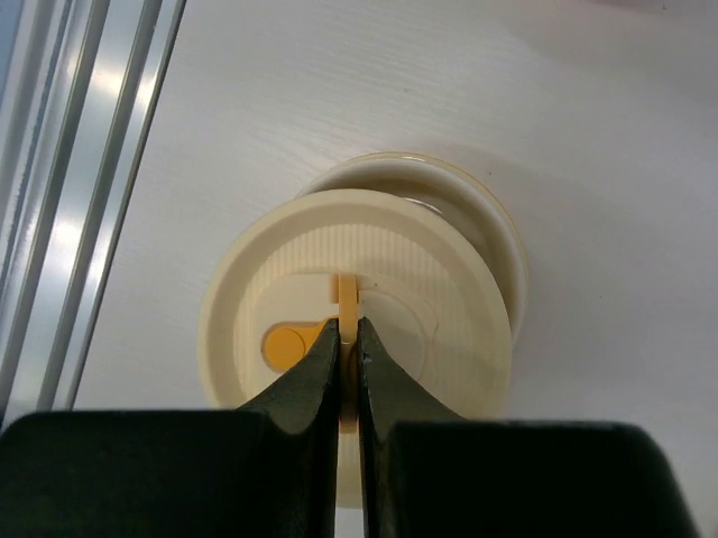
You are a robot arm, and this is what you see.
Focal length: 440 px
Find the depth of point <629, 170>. about 21.1 cm
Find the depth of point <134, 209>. about 25.3 cm
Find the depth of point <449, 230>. about 14.8 cm
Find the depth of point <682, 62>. about 20.3 cm
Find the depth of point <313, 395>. about 8.7 cm
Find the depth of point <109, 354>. about 26.4 cm
